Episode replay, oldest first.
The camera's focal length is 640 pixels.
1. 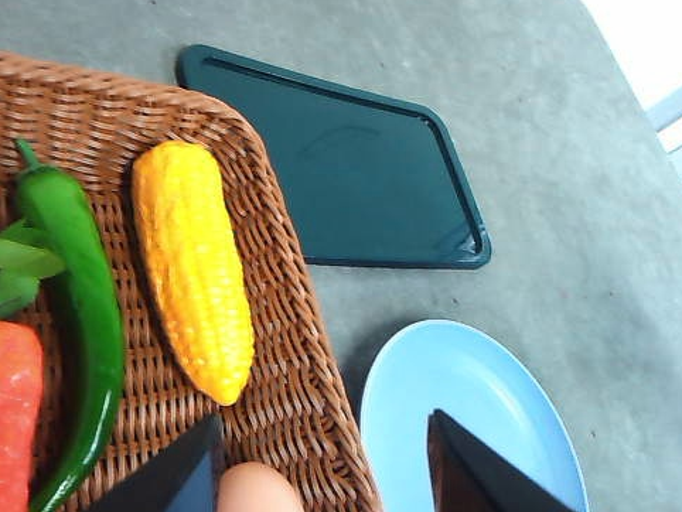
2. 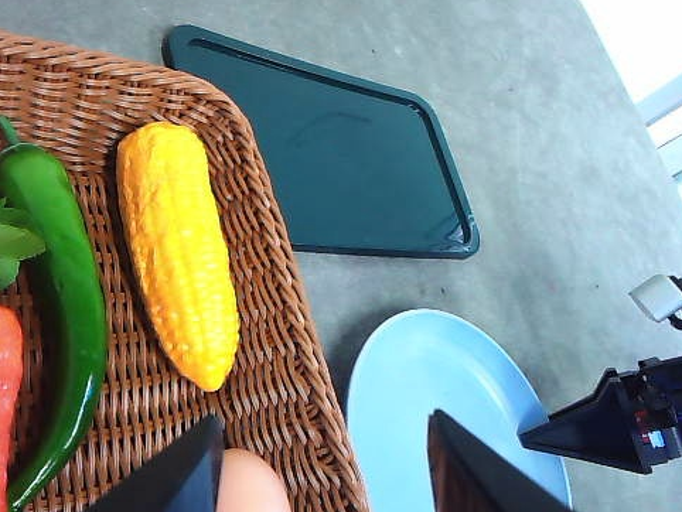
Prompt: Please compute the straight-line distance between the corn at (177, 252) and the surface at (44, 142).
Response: Approximately 9.6cm.

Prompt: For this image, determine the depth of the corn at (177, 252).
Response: Approximately 30.2cm.

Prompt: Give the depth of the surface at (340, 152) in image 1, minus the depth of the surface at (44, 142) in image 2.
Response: 18.0cm.

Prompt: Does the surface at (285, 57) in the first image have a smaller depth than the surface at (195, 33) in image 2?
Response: Nope.

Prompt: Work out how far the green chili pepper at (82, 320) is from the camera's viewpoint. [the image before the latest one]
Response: Approximately 27.7cm.

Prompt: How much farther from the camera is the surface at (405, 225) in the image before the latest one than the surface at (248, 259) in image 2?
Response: 17.3cm.

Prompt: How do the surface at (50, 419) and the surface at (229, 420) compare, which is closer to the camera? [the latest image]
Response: The surface at (50, 419).

